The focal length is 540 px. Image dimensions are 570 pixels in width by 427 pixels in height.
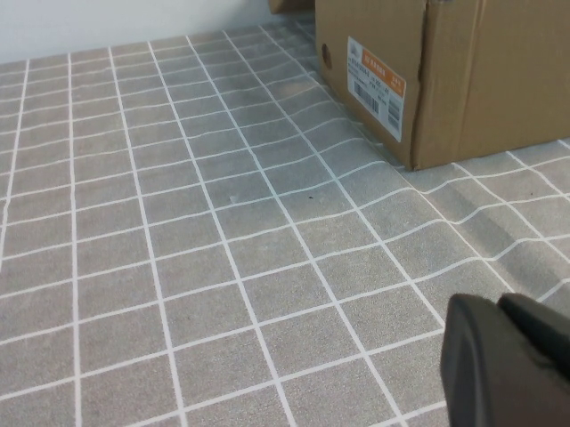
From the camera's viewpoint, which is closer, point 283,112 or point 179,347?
point 179,347

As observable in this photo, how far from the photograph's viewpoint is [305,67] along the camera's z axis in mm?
605

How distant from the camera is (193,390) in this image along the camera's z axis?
28.2 cm

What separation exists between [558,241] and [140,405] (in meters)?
0.269

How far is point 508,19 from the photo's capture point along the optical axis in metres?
0.355

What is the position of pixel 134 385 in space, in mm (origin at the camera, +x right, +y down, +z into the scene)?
(-78, 85, 287)

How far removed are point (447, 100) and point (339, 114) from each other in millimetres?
141

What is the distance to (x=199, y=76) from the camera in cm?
61.3

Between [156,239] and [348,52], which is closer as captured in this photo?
[156,239]

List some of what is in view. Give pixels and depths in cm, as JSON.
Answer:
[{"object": "white barcode label", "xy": [374, 84], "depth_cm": 44.2}]

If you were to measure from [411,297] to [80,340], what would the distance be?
0.194 m

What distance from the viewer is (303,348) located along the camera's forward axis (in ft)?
0.975

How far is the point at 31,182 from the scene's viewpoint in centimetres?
46.2

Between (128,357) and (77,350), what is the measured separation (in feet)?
0.107

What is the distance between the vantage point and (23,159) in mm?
496

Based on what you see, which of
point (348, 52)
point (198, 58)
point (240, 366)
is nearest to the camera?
point (240, 366)

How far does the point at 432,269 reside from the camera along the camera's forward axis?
33.7 cm

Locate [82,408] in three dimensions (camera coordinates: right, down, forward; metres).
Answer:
(-0.102, 0.094, 0.279)
